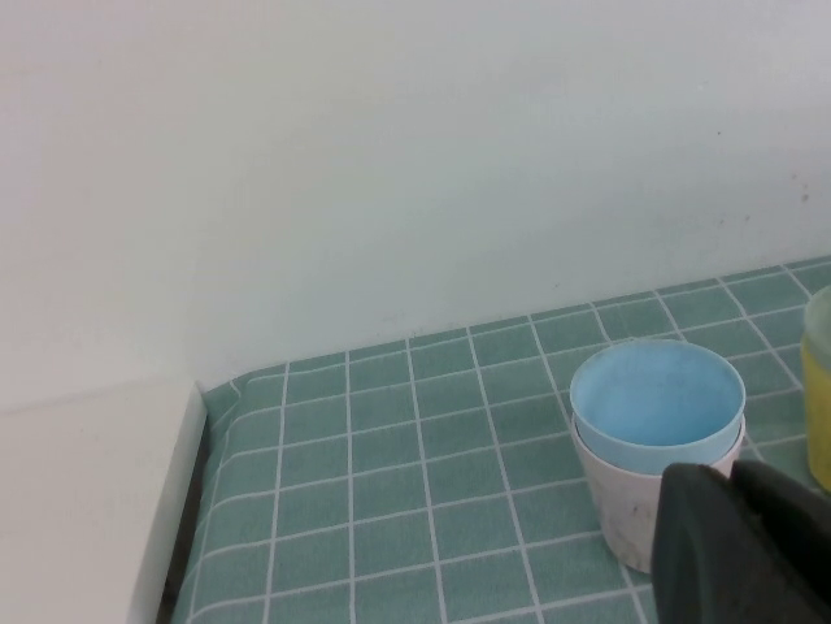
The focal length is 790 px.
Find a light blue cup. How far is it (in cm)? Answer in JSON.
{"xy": [656, 403], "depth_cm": 41.8}
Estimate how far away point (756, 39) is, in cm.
55.6
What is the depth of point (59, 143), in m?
0.559
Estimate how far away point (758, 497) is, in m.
0.100
